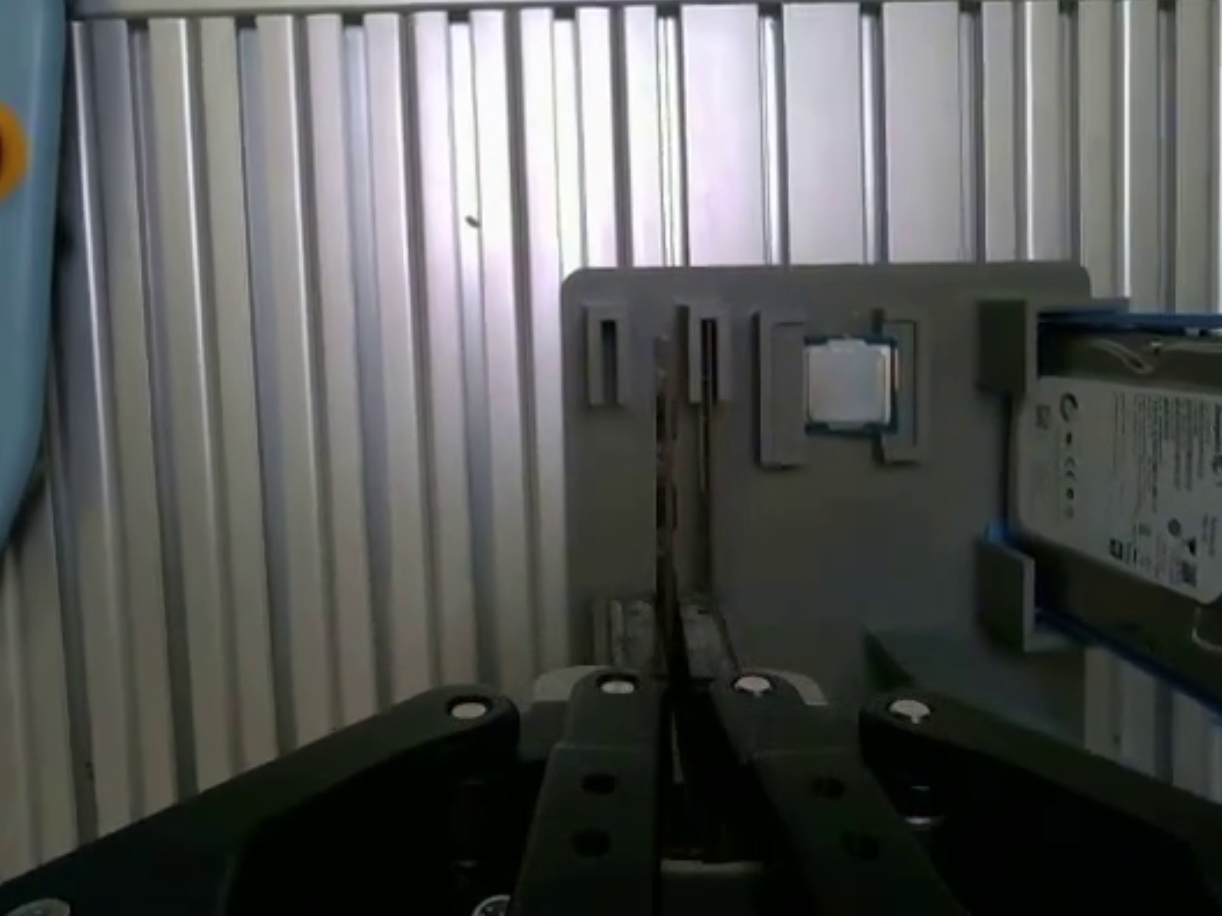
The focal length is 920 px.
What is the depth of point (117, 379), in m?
0.346
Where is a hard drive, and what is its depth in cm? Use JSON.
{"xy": [1169, 497], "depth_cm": 26.2}
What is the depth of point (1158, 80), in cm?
35.9
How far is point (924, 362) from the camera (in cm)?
34.2
